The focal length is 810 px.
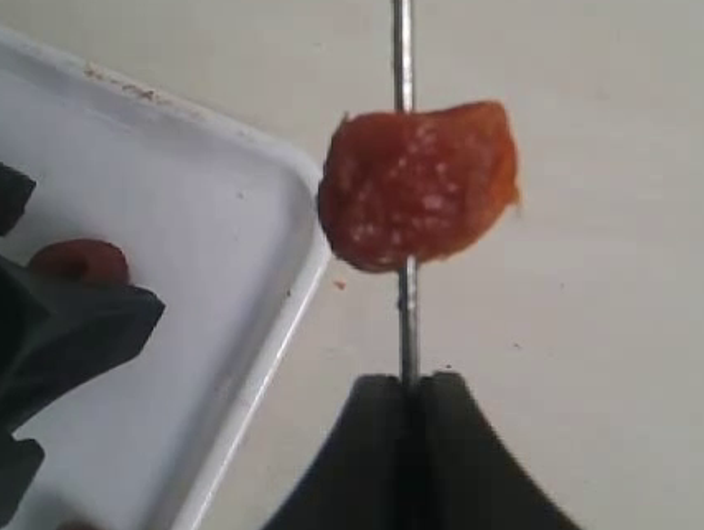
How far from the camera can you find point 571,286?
23.4 cm

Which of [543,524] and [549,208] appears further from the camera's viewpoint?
[549,208]

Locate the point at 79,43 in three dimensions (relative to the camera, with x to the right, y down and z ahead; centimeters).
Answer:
(-10.1, -8.3, 30.6)

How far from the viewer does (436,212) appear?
10.2 cm

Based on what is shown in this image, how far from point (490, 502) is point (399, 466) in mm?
17

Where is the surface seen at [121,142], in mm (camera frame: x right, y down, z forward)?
(-81, -43, 288)

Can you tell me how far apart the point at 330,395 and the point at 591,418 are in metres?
0.08

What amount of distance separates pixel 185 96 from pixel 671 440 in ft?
0.63

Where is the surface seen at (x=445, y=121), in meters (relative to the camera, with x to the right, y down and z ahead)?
(0.012, -0.019, 0.103)

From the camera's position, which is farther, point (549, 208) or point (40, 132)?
point (40, 132)

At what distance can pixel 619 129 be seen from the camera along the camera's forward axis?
241mm

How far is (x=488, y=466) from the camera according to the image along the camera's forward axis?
0.295ft

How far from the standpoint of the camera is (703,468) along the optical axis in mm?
214

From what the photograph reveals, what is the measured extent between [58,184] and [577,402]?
19.0 centimetres

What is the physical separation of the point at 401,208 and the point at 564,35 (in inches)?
6.89

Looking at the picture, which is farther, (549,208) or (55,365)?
(549,208)

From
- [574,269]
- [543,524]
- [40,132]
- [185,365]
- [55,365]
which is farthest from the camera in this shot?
[40,132]

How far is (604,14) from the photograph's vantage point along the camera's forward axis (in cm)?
25.0

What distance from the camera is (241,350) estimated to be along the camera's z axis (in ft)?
0.84

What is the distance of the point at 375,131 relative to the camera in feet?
0.34

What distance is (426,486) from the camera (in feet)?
0.32

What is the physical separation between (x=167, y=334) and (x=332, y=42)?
0.11 meters

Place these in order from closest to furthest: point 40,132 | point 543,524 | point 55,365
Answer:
point 543,524 < point 55,365 < point 40,132
